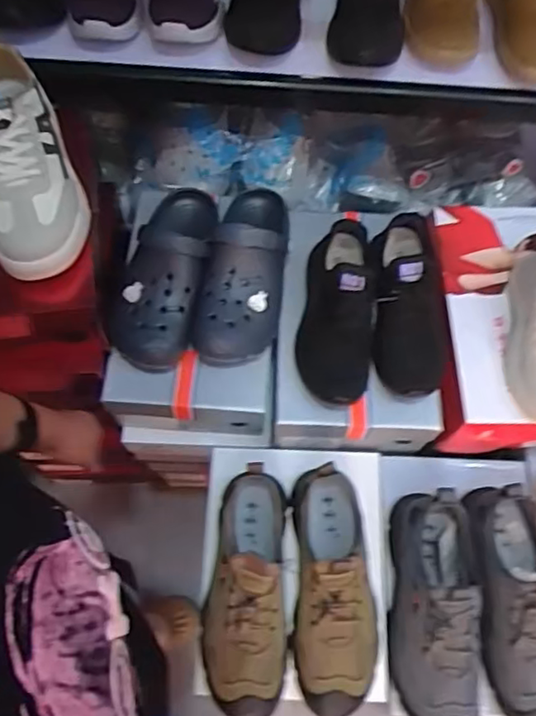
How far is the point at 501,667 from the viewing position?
2.322 ft

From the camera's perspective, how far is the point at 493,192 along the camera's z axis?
0.981m

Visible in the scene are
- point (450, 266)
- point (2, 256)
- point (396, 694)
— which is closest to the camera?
point (2, 256)

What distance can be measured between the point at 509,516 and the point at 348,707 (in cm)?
30.4

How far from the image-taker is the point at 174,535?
1.310 m

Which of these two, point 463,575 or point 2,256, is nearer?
point 2,256

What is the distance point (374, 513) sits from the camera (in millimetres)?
812

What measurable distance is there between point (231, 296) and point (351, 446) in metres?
0.258

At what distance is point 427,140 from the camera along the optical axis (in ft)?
3.340

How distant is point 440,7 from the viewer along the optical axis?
0.777 m

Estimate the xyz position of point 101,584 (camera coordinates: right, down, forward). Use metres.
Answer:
(-0.083, 0.113, 0.310)

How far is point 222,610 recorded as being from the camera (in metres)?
0.690

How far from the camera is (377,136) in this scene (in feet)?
3.304

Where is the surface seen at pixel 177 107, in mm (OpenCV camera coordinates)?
(-129, -359, 883)

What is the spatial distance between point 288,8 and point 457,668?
836 millimetres

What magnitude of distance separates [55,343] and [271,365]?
0.854ft

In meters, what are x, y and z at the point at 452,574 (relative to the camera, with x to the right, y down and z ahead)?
(0.217, 0.253, 0.722)

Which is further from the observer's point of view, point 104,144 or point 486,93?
point 104,144

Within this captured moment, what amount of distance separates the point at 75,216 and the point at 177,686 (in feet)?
3.003

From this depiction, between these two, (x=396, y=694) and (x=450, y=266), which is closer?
(x=396, y=694)

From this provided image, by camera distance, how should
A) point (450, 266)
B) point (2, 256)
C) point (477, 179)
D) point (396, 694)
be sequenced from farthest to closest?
point (477, 179) → point (450, 266) → point (396, 694) → point (2, 256)

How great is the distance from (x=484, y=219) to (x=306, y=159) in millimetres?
284

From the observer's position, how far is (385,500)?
0.827m
